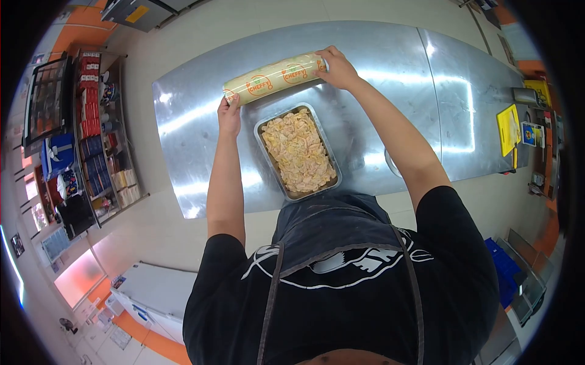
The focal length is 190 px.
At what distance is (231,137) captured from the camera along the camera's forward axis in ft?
1.66

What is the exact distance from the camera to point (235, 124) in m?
0.51

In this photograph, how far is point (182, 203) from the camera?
2.584ft

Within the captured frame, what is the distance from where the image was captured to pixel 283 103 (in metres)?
0.60

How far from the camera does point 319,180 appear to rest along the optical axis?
641mm

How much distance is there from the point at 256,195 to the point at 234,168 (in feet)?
0.77

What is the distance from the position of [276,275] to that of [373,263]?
12.7 cm

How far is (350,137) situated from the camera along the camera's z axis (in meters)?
0.61

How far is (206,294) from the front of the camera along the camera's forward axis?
0.25 m

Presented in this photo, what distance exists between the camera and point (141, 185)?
1.68 metres

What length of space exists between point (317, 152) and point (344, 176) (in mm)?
144

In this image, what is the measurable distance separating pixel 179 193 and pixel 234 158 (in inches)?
17.72

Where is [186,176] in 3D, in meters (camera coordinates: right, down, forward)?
(-0.433, -0.060, 0.734)

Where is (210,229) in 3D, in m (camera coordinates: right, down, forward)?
(-0.183, 0.093, 0.421)

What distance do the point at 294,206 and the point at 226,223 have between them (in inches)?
11.99

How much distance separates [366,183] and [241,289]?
0.58 m

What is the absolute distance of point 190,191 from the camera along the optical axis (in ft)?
2.48

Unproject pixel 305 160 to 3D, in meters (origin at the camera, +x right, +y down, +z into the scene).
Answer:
(0.066, -0.103, 0.630)
